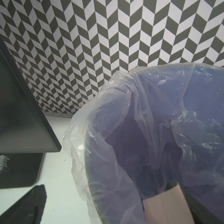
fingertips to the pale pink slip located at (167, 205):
0.04 m
